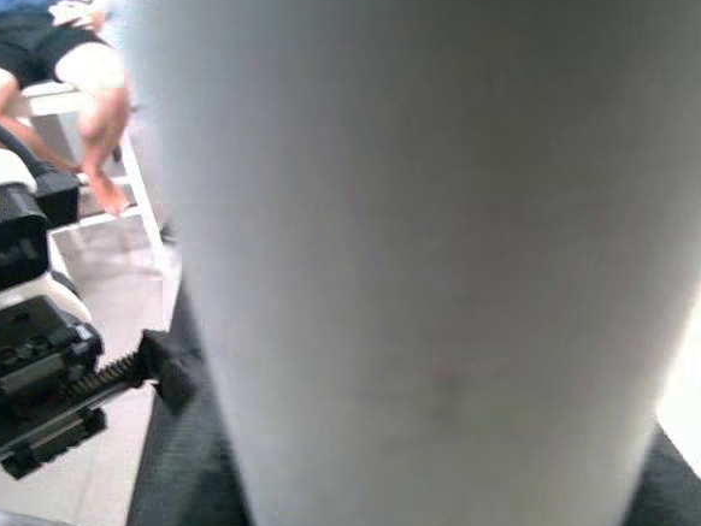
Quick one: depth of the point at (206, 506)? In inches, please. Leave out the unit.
2.5

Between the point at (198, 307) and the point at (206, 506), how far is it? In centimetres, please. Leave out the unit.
2.5

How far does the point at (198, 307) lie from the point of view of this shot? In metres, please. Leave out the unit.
0.062

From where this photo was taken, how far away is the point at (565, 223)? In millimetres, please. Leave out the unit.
47

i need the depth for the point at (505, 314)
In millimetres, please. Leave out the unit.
51

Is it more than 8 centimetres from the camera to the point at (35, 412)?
yes

